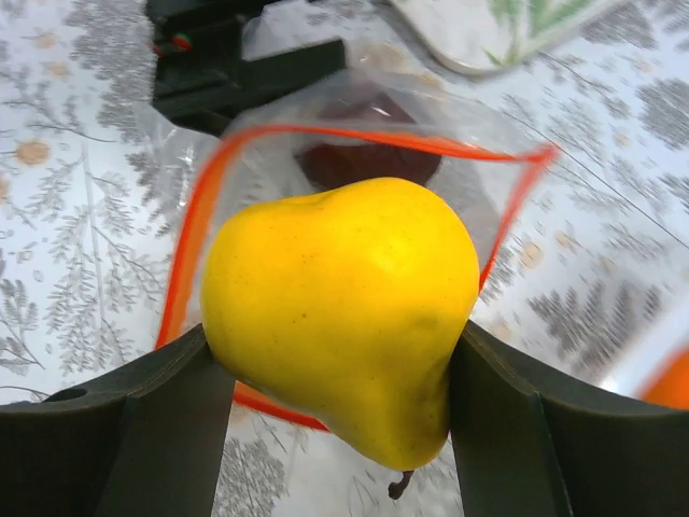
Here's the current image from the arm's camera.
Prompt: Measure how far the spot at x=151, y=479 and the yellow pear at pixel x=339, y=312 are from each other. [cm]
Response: 4.8 centimetres.

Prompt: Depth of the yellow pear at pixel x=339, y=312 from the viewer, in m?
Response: 0.096 metres.

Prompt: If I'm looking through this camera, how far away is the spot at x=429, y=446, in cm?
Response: 12.1 centimetres.

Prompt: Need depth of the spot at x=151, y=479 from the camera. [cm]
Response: 7.4 centimetres.

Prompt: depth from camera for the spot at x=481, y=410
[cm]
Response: 9.7 centimetres.

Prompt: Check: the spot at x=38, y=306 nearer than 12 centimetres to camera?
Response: No.

